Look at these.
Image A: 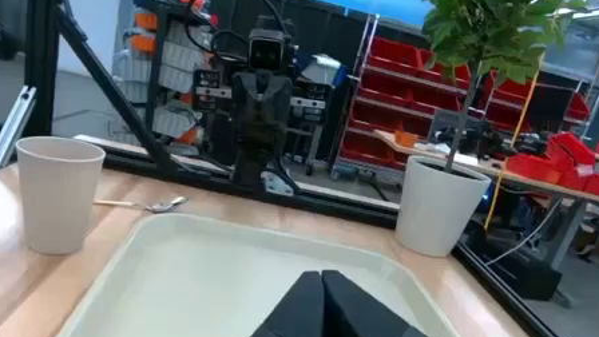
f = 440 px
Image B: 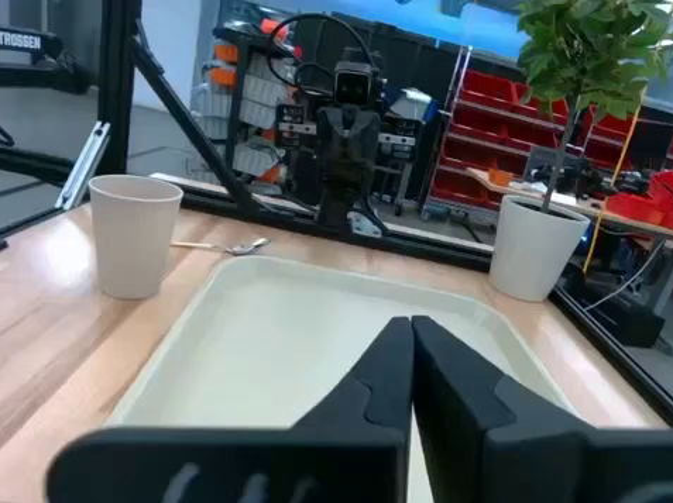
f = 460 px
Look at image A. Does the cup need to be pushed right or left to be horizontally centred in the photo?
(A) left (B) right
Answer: B
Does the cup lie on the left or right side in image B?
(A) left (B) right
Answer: A
